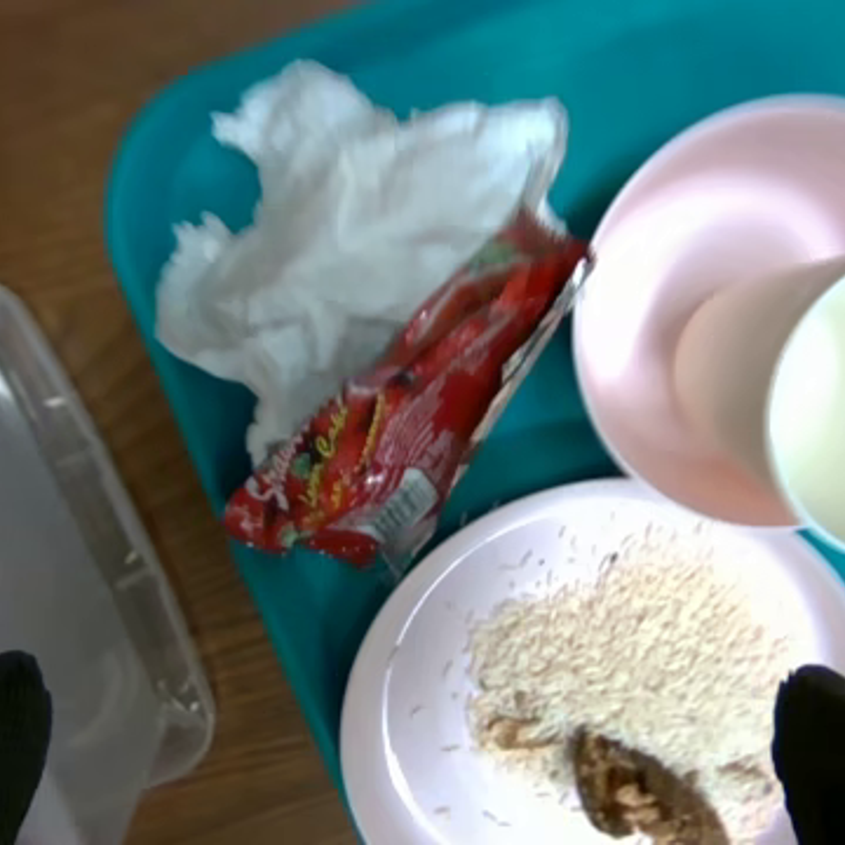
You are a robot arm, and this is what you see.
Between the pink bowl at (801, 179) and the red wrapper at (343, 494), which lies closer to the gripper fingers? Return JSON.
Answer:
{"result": "red wrapper"}
